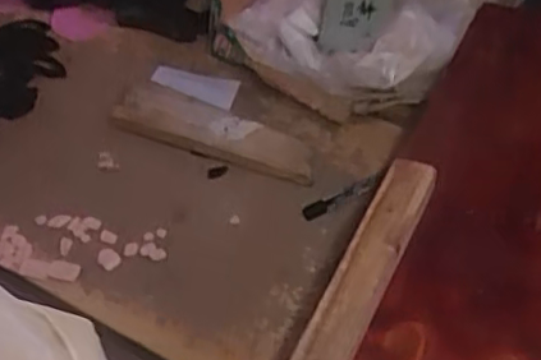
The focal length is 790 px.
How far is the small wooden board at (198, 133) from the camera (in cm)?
85.4
